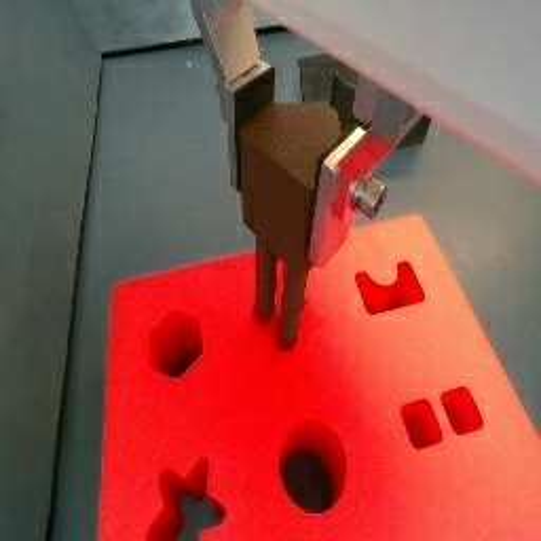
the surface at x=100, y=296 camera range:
0.28 meters
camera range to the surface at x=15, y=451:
0.20 meters
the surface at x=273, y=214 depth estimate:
0.14 meters
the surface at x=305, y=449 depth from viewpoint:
0.21 meters
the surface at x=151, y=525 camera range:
0.16 meters
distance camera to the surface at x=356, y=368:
0.20 meters
